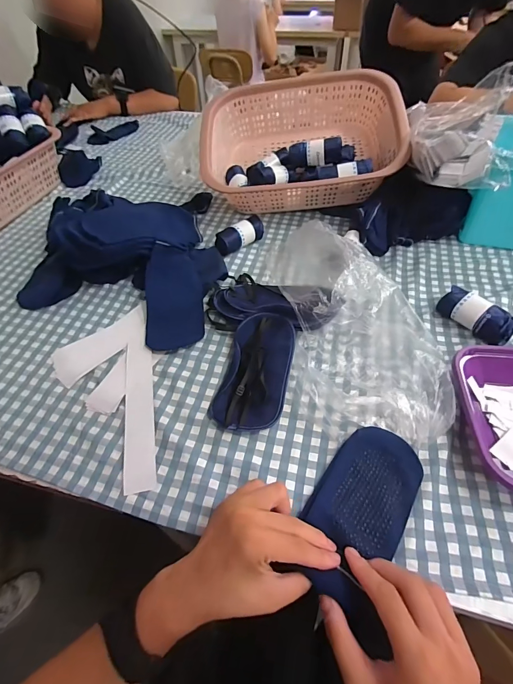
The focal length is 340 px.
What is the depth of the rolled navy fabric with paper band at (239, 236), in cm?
63.1
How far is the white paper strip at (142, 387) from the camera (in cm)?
45.1
